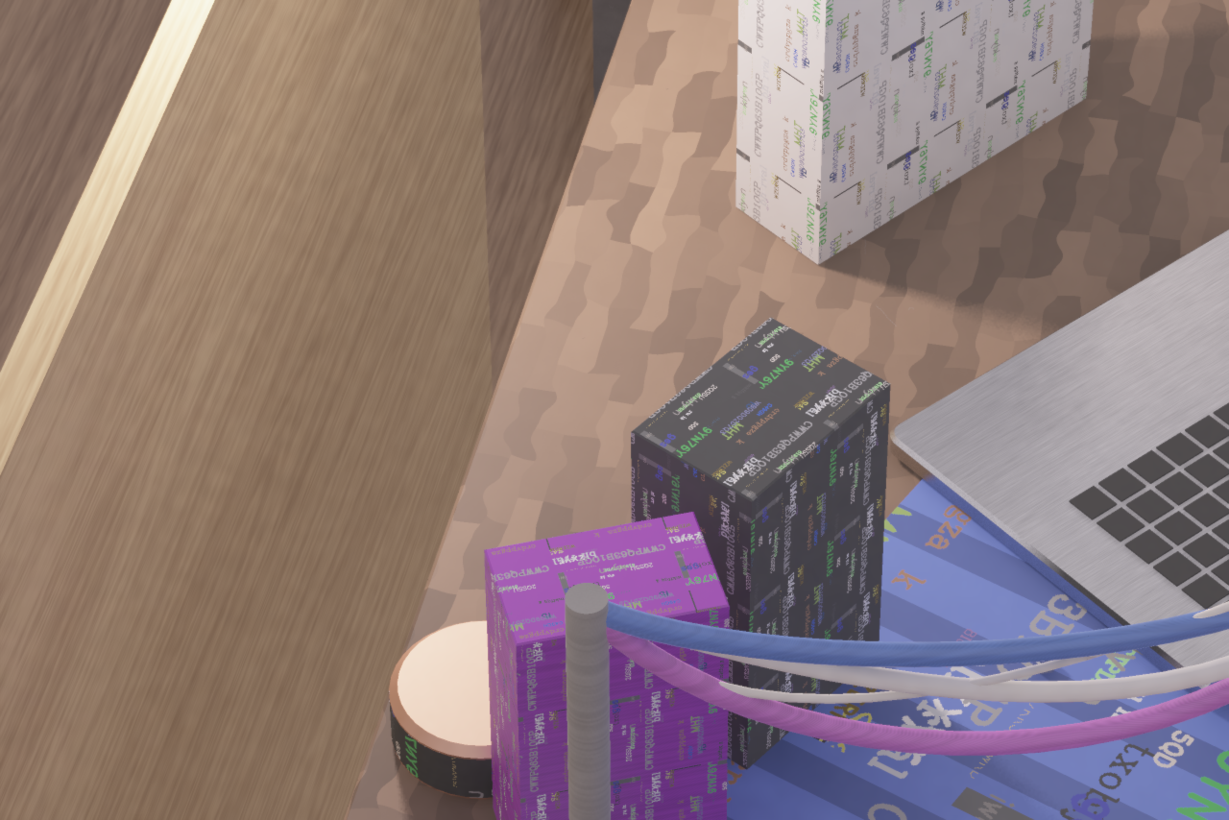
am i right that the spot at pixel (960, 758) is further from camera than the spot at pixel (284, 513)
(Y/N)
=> N
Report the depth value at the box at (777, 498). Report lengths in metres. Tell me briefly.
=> I'd estimate 2.09 meters.
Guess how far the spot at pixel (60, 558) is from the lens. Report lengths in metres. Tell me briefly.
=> Roughly 2.21 meters from the viewpoint.
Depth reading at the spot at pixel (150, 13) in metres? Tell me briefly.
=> Somewhere near 3.99 meters.
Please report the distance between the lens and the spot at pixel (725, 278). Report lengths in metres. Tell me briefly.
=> It's about 2.43 meters away.
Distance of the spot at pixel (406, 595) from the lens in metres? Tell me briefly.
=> 2.99 meters from the camera.
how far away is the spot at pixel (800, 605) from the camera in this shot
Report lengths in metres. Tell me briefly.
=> That's 2.15 meters.
